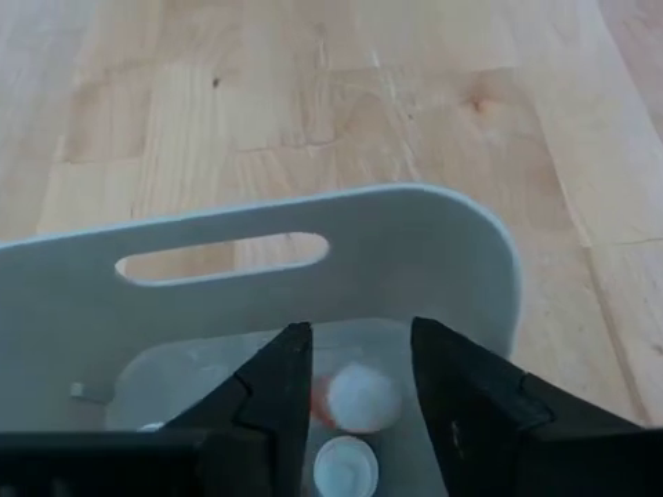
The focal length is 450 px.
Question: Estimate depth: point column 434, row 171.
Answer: ~19.6 centimeters

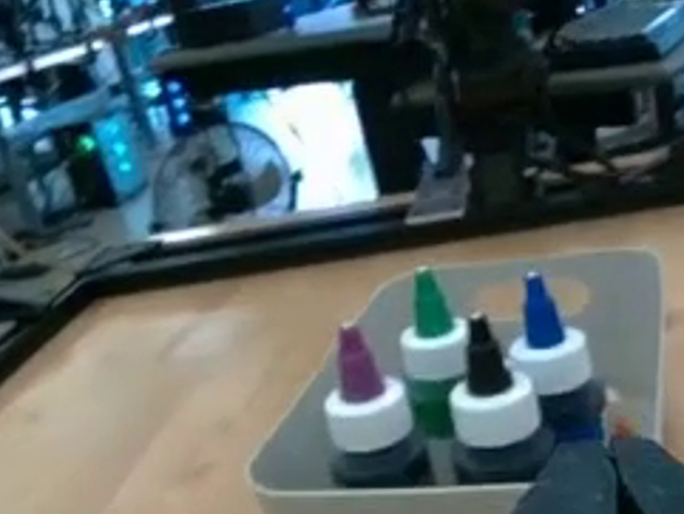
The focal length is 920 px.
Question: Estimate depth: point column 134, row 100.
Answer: ~478.1 centimeters

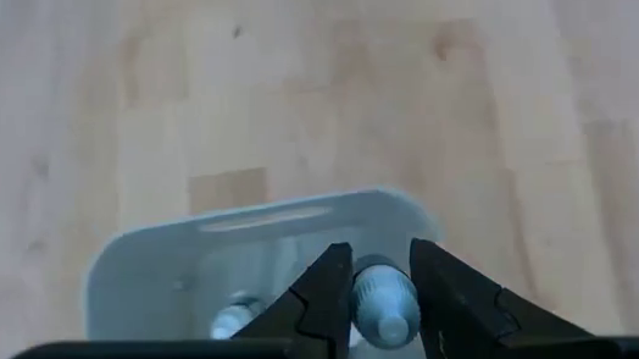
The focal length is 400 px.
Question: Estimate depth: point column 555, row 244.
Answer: ~20.6 centimeters

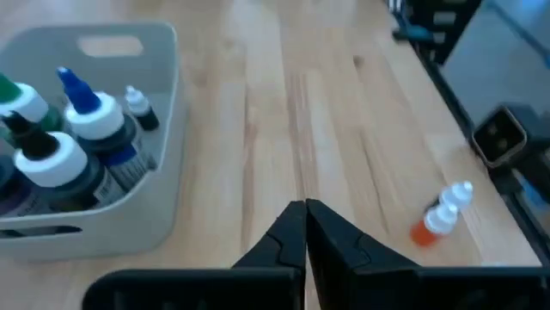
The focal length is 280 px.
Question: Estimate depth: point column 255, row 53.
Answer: ~36.9 centimeters

